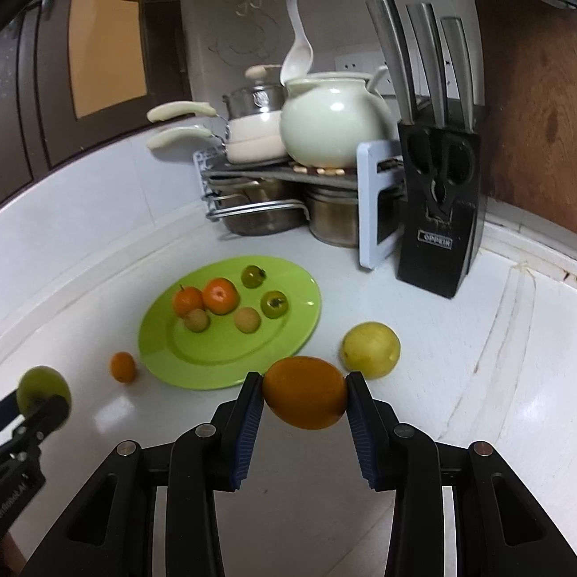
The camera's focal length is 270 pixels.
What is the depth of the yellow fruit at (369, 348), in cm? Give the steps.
Physical span: about 5.0 cm
Opposite edges: (343, 337), (397, 361)
Apparent span = sqrt((397 - 343)^2 + (361 - 337)^2) = 59 px
Depth = focal length * physical span / apparent span = 270 * 5.0 / 59 = 22.9 cm
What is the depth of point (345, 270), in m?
0.37
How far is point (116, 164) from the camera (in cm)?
38.2
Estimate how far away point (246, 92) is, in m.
0.35
